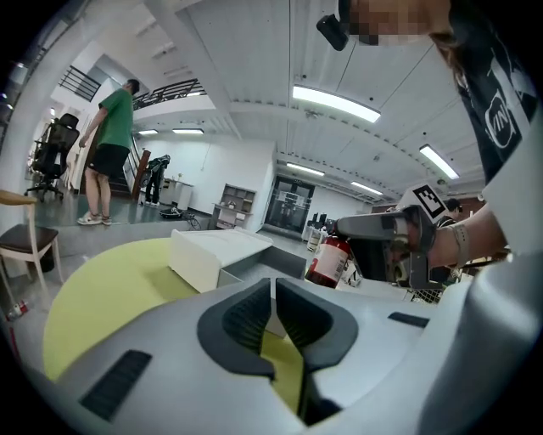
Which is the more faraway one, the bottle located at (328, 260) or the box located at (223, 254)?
Looks like the box.
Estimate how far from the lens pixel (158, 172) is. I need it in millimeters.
I'd estimate 2331 millimeters.
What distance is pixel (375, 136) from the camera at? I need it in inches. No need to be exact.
Depth: 74 inches.
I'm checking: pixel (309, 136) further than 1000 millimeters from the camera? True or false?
true
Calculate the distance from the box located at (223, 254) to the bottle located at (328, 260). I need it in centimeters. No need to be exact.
roughly 17 centimeters
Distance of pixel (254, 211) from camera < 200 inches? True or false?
true
